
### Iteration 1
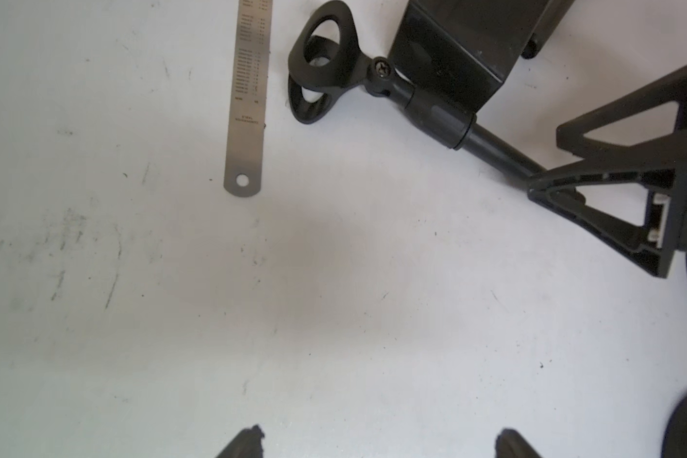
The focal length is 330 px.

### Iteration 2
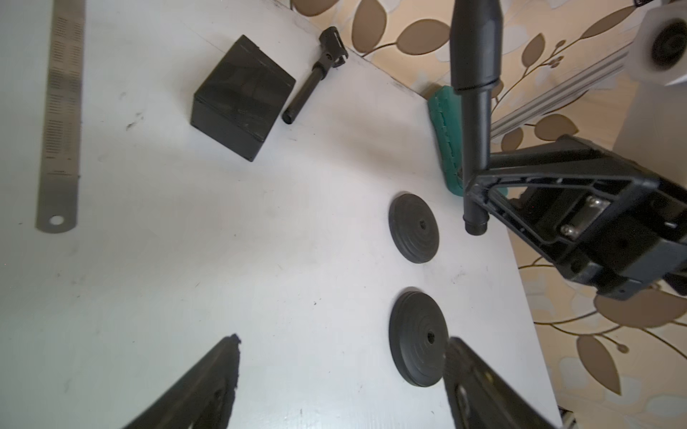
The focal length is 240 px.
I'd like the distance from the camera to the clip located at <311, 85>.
Approximately 34.2 cm.
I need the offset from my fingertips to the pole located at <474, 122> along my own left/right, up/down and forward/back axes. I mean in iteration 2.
9.0 cm right, 6.7 cm up and 11.0 cm forward in the gripper frame.
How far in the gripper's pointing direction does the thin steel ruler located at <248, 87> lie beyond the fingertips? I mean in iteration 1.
Looks like 15.2 cm.
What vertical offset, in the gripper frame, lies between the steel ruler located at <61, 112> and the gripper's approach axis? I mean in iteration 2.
That's 7.0 cm up, gripper frame.
